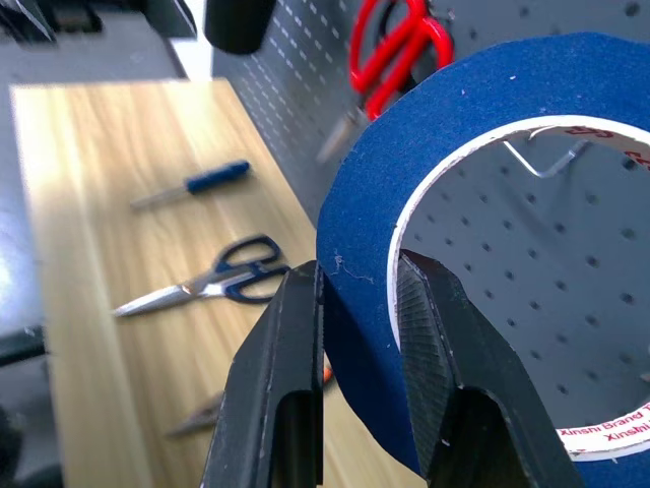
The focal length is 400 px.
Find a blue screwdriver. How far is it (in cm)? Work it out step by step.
Location: (197, 183)
Edges: (131, 207), (249, 166)
Apparent size = sqrt((249 - 131)^2 + (207 - 166)^2) = 125 px
True size ≈ 15.0 cm
Distance = focal length * true size / apparent size = 400 * 15.0 / 125 = 48.0 cm
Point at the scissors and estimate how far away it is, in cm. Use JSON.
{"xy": [226, 279], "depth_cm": 41.7}
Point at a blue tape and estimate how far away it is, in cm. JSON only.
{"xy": [592, 75], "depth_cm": 9.6}
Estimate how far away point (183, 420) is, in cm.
32.8
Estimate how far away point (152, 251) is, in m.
0.425
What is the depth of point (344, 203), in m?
0.099
